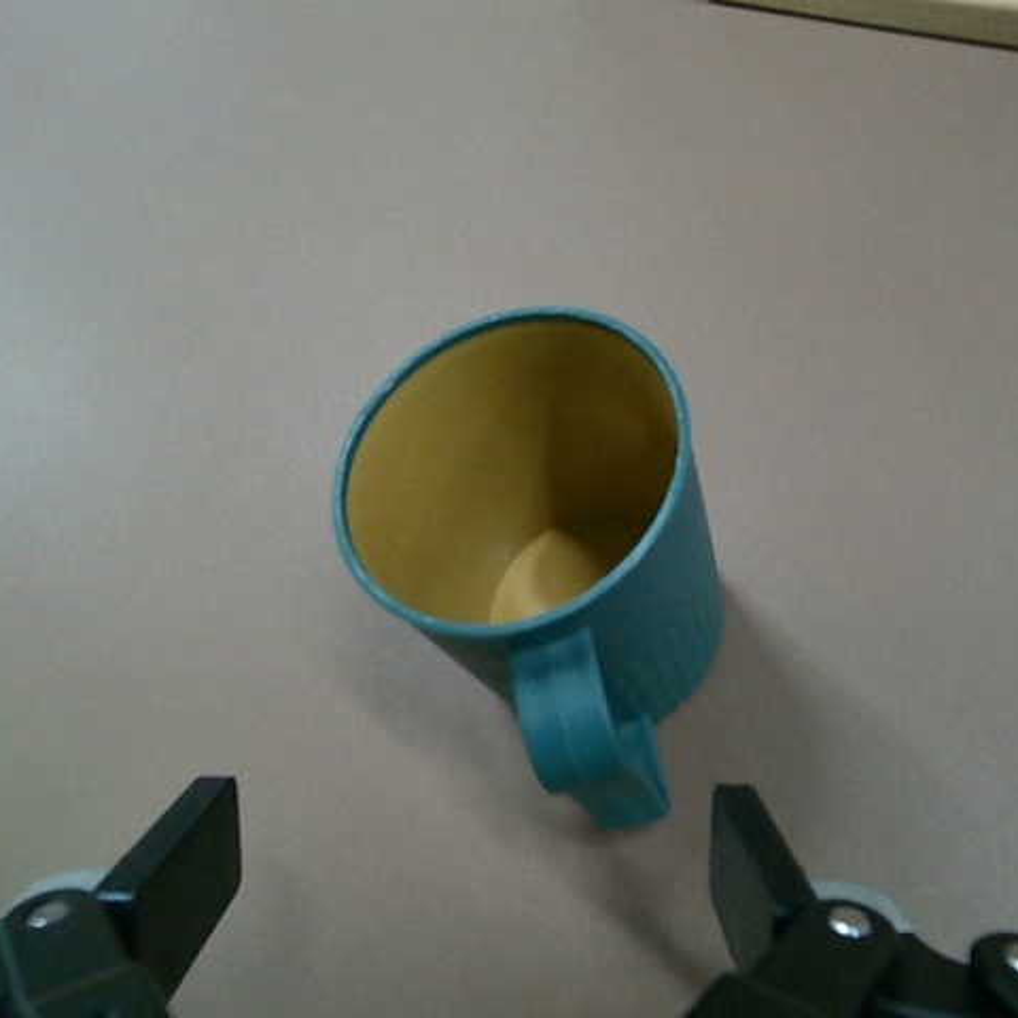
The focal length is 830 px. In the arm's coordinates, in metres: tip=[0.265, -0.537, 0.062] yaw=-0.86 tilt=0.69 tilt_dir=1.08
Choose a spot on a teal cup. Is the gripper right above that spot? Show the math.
Teal cup: pixel (518, 510)
Going straight down, the gripper lands at: (569, 877)
Error right in the image: about -0.006 m
Error up in the image: about 0.104 m
Image right, in the arm's axes = (cos(yaw), sin(yaw)) = (cos(-0.86), sin(-0.86)) = (0.652, -0.758)
Image up, in the arm's axes = (-sin(yaw), cos(yaw)) = (0.758, 0.652)
Move = error right * image right + error up * image up = -0.006 * (0.652, -0.758) + 0.104 * (0.758, 0.652) = (0.075, 0.072) m
Target = tip + move = (0.265, -0.537) + (0.075, 0.072) = (0.340, -0.465) m
Length of the move = sqrt(0.075^2 + 0.072^2) = 0.104 m
Lined up (within 0.02 m)? 0.104 >= 0.02, so no
